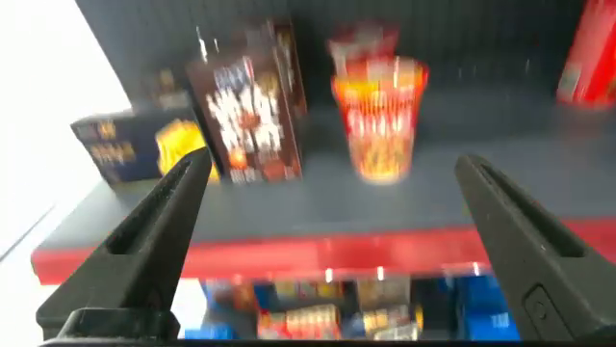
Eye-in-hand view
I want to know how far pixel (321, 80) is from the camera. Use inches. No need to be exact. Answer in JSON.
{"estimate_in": 21}

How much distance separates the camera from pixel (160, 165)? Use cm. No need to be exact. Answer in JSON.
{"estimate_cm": 40}

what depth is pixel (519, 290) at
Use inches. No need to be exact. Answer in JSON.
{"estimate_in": 3}

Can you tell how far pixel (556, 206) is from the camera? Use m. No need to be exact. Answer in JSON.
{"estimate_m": 0.29}

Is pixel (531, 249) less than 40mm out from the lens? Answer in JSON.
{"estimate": false}

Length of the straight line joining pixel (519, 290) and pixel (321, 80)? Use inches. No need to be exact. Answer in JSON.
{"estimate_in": 19}

